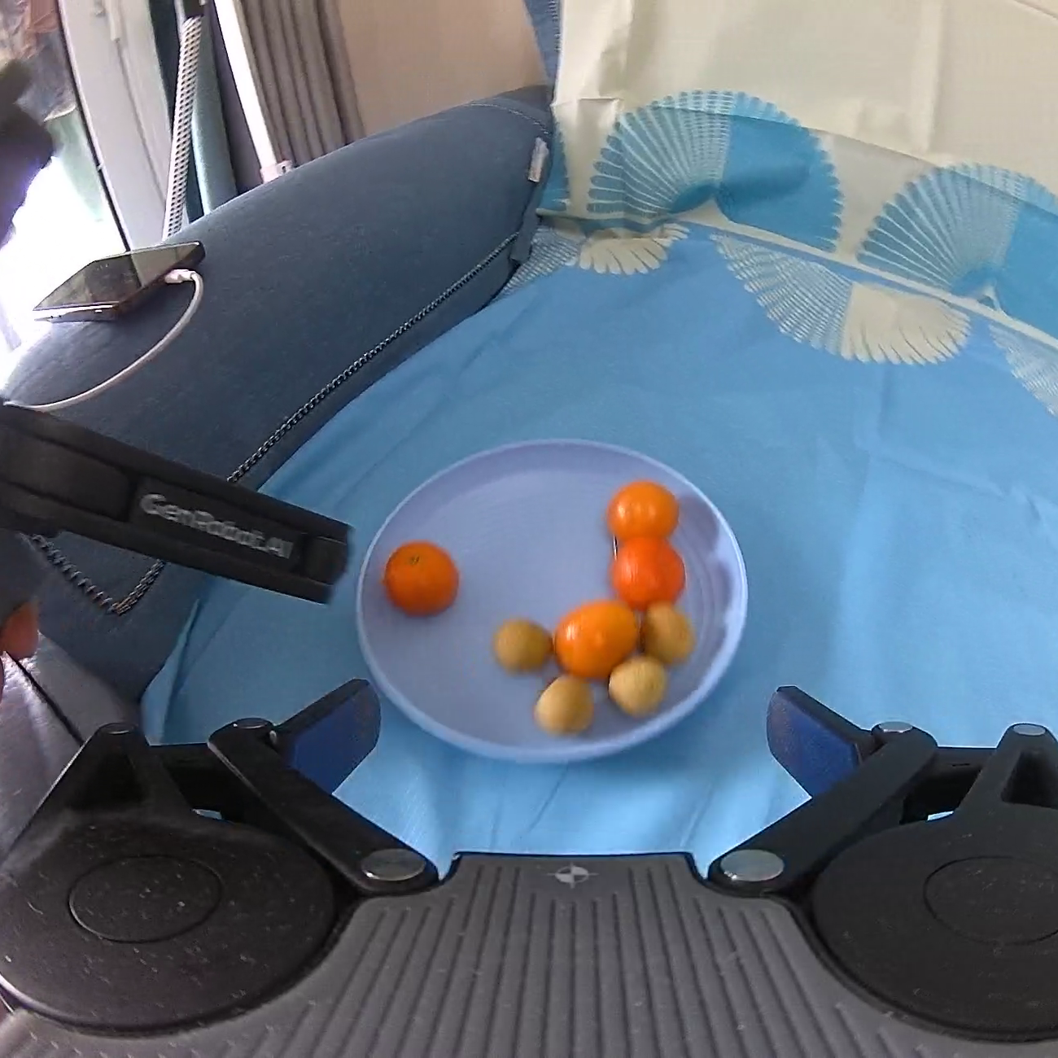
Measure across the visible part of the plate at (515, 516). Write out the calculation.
True span ≈ 19.1 cm
Edge pixels: (358, 601), (745, 601)
Span in the image = 745 − 358 = 387 px
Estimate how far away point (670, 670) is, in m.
0.28
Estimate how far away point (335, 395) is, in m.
0.41
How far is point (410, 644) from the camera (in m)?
0.30
